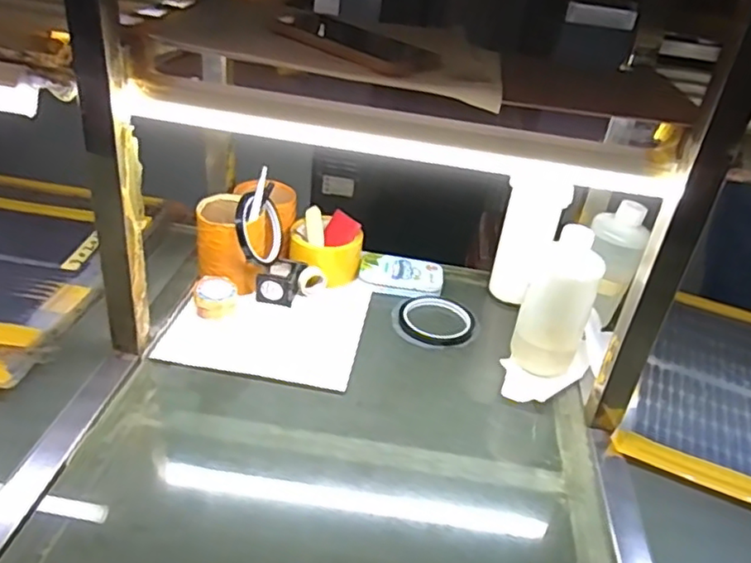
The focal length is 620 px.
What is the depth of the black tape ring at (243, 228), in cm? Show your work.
Endpoints: (252, 191), (265, 266)
Physical size ≈ 9.1 cm
Size in the image = sqrt((265 - 252)^2 + (266 - 191)^2) = 76 px
Depth = focal length * physical size / size in the image = 620 * 9.1 / 76 = 74.2 cm
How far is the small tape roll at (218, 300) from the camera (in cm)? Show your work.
Endpoints: (193, 296), (238, 296)
Physical size ≈ 5.3 cm
Size in the image = 238 - 193 = 45 px
Depth = focal length * physical size / size in the image = 620 * 5.3 / 45 = 73.0 cm
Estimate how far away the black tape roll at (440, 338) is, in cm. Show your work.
Endpoints: (398, 310), (472, 332)
Physical size ≈ 9.5 cm
Size in the image = sqrt((472 - 398)^2 + (332 - 310)^2) = 77 px
Depth = focal length * physical size / size in the image = 620 * 9.5 / 77 = 76.5 cm
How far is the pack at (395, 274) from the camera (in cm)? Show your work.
Endpoints: (359, 270), (443, 282)
Physical size ≈ 11.2 cm
Size in the image = sqrt((443 - 359)^2 + (282 - 270)^2) = 85 px
Depth = focal length * physical size / size in the image = 620 * 11.2 / 85 = 81.7 cm
